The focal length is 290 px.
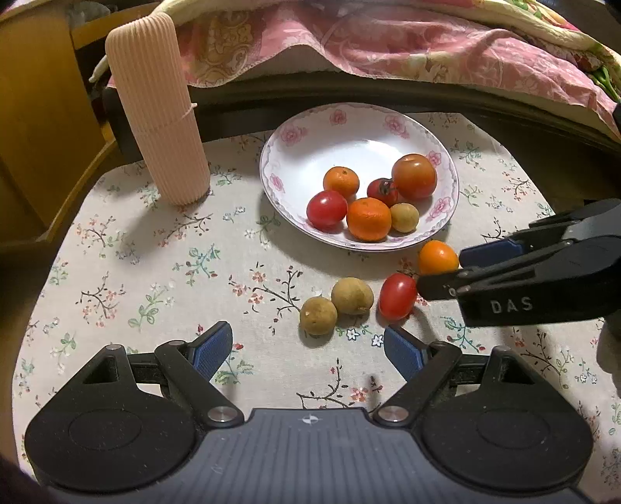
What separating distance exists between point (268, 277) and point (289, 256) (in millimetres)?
25

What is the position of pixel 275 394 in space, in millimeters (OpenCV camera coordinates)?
(-22, 87, 173)

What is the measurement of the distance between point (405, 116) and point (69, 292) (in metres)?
0.392

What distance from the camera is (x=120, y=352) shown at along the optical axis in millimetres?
81

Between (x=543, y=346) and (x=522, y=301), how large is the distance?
0.144 m

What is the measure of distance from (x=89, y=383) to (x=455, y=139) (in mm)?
405

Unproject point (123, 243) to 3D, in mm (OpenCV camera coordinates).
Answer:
(-187, -17, 248)

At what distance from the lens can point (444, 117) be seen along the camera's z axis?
0.967 ft

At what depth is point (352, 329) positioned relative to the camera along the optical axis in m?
0.200

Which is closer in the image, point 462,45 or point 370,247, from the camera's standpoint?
point 370,247

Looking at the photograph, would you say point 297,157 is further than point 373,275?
Yes

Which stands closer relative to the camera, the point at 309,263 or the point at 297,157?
the point at 309,263

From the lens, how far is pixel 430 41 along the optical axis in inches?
9.47

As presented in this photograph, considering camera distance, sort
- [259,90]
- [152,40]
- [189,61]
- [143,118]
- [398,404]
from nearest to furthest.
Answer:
[398,404] → [152,40] → [143,118] → [189,61] → [259,90]

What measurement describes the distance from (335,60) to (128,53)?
19.4cm

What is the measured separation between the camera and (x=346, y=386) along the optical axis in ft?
0.578

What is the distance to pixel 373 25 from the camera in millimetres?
225

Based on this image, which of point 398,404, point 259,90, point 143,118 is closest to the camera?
point 398,404

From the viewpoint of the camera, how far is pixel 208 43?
226 mm

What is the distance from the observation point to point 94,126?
0.565 meters

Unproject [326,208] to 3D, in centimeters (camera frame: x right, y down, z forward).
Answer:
(1.3, -4.1, 22.4)

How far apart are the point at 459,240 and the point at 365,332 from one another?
0.419 ft

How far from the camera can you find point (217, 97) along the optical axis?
289 millimetres
